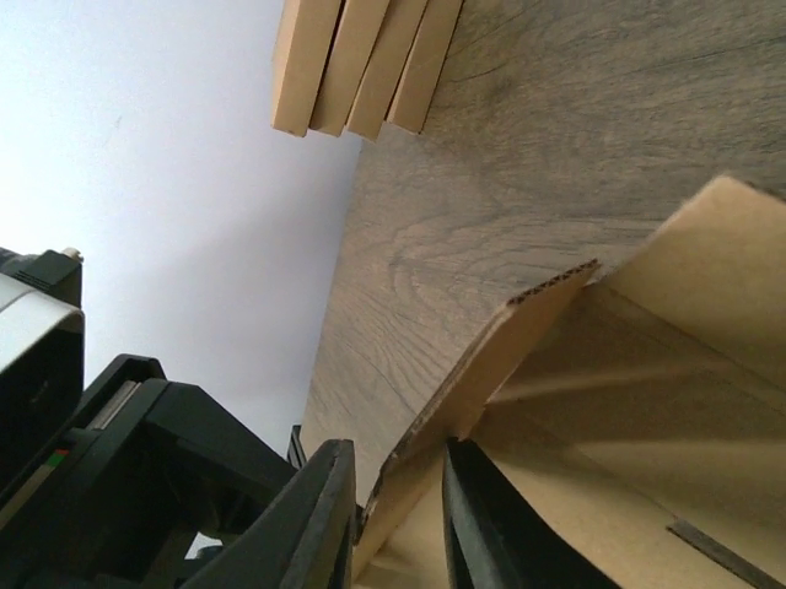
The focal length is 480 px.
What is the full left/right, up/down, forward/back move of the jaws toward the cardboard at <348, 48>? Roughly is fine. Say it as you would aloud. Forty-two millimetres to the left; eighty-nine millimetres up; three hundred seventy millimetres forward.
